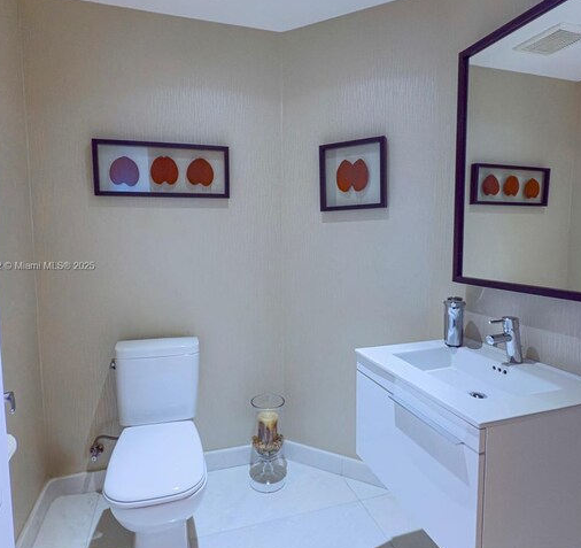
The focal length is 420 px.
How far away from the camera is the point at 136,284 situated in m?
2.19

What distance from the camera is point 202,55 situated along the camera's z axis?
7.08ft

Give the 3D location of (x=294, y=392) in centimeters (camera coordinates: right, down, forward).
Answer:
(3, 67, 241)

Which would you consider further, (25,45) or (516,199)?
(25,45)

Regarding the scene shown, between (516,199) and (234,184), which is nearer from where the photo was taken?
(516,199)

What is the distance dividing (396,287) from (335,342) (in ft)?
1.50

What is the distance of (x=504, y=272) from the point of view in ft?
4.81

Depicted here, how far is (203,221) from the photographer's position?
2.23 meters

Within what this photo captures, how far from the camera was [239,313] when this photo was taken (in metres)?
2.34

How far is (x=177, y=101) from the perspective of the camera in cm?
215

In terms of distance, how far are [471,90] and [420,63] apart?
13.9 inches

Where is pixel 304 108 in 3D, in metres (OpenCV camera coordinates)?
(0.08, -0.87, 2.19)

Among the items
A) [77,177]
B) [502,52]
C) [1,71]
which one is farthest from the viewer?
[77,177]

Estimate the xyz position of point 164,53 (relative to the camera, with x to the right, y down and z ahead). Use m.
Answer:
(-0.62, -1.09, 2.11)

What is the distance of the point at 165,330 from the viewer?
224cm

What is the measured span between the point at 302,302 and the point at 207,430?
0.87 meters

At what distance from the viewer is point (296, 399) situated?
2404 mm

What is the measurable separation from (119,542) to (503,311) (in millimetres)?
1866

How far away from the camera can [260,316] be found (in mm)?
2381

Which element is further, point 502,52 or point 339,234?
point 339,234

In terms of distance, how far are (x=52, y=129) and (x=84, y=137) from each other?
5.2 inches

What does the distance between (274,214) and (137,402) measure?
45.8 inches

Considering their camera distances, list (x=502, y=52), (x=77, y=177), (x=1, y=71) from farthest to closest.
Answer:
(x=77, y=177)
(x=1, y=71)
(x=502, y=52)
